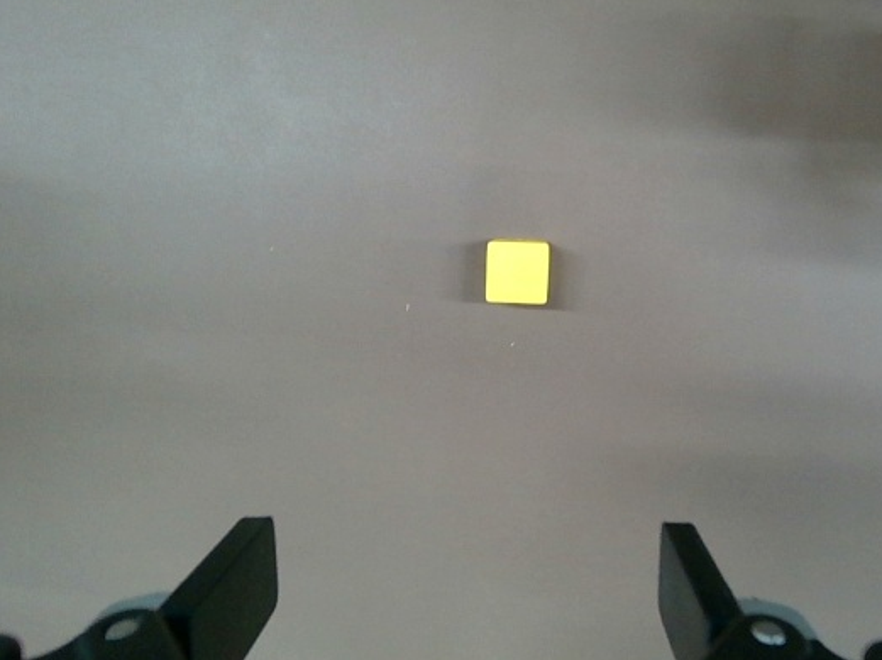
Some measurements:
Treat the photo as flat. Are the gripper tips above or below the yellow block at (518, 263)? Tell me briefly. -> In the photo, the gripper tips are below the yellow block at (518, 263).
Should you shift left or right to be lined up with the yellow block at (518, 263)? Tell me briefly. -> Right, I think.
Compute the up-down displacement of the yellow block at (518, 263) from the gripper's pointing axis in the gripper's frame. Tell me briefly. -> 47 mm up relative to the gripper axis.
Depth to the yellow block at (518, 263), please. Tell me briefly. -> 526 mm from the camera.
